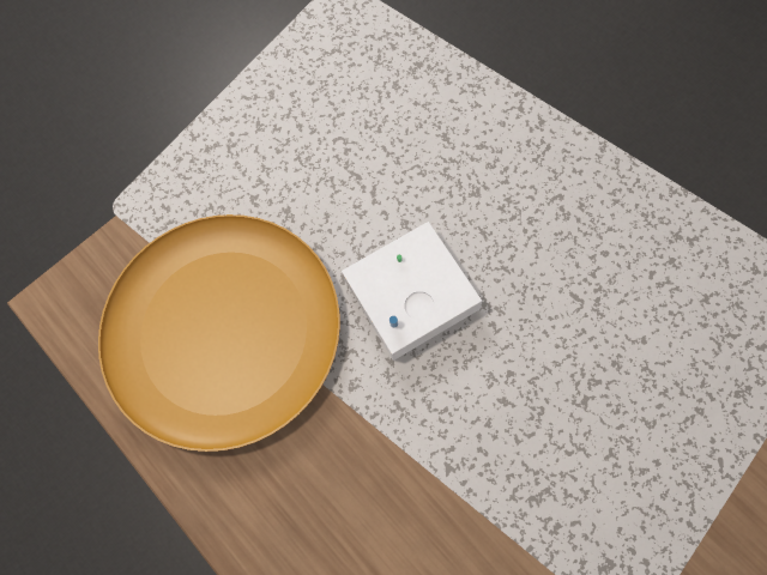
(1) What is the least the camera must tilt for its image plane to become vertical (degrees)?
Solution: Approx. 71 degrees.
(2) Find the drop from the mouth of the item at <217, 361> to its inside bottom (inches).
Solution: Approx. 0.7 inches.
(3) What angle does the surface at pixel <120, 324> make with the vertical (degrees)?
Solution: Approx. 71 degrees.
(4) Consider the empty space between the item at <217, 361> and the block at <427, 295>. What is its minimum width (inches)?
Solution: Approx. 0.5 inches.
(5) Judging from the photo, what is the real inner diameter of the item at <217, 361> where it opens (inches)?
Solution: Approx. 9.3 inches.
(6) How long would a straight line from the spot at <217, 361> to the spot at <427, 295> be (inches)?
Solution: Approx. 8.6 inches.
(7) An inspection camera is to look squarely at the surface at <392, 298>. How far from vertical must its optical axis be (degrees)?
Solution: Approx. 0 degrees.
